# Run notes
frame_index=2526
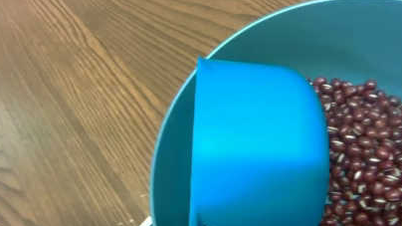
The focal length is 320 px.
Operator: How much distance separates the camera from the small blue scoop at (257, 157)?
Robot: 9.8 cm
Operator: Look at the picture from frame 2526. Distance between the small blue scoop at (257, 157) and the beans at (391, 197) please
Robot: 10.0 cm
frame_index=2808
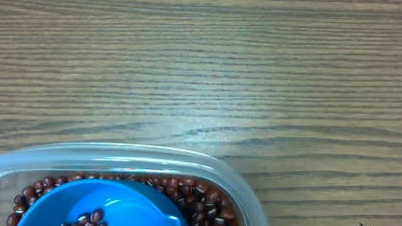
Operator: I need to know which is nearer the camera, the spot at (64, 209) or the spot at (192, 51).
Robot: the spot at (64, 209)
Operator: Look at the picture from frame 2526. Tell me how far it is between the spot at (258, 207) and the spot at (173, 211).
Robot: 7.2 cm
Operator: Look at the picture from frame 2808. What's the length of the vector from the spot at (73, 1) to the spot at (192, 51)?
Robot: 9.6 cm
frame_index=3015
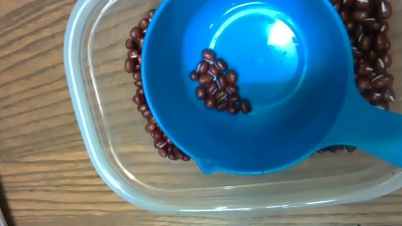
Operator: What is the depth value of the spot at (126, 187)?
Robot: 15.9 cm
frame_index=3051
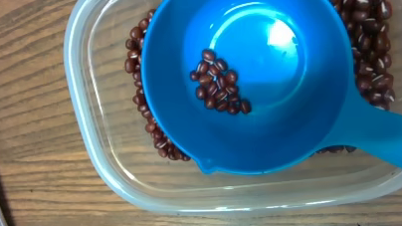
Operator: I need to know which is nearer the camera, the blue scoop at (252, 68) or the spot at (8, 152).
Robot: the blue scoop at (252, 68)
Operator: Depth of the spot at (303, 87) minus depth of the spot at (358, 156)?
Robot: -4.1 cm
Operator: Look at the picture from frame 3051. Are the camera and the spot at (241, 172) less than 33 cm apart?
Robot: yes
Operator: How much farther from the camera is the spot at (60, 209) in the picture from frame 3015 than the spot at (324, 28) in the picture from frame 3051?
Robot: 13.7 cm
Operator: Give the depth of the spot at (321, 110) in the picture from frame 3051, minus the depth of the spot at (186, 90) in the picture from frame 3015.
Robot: -3.7 cm
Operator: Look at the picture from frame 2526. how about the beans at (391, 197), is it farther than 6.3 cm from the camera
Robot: yes
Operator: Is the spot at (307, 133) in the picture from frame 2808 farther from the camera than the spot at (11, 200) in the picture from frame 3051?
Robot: no
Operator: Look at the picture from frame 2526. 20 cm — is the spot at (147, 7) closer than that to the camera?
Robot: no
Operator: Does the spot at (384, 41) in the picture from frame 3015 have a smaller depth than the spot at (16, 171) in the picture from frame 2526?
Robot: yes
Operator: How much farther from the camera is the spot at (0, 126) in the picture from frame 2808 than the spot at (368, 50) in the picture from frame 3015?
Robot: 7.8 cm
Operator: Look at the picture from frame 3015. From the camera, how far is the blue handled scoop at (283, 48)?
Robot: 16.2 cm
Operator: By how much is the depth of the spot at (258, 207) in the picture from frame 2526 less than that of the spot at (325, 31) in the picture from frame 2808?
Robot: 13.2 cm
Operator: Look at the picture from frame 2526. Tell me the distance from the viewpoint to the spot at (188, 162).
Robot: 17.7 cm
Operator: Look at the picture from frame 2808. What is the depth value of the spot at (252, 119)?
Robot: 22.2 cm
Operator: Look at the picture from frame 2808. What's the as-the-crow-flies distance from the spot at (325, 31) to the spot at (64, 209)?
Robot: 20.4 cm
